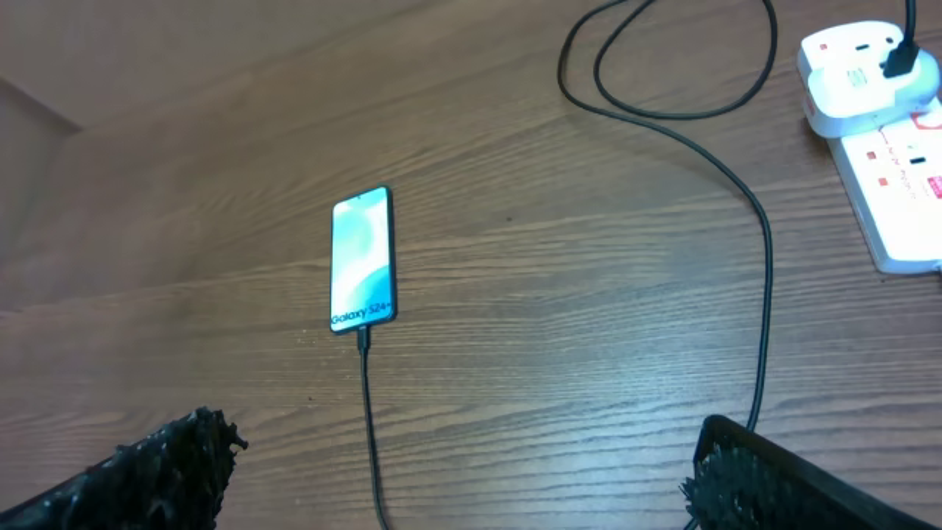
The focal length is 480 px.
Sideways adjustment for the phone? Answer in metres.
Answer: left: 0.116
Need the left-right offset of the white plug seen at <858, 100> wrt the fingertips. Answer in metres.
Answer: right: 0.266
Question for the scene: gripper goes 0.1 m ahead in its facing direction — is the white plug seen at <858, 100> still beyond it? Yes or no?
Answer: yes
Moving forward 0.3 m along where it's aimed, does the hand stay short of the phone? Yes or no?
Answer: yes
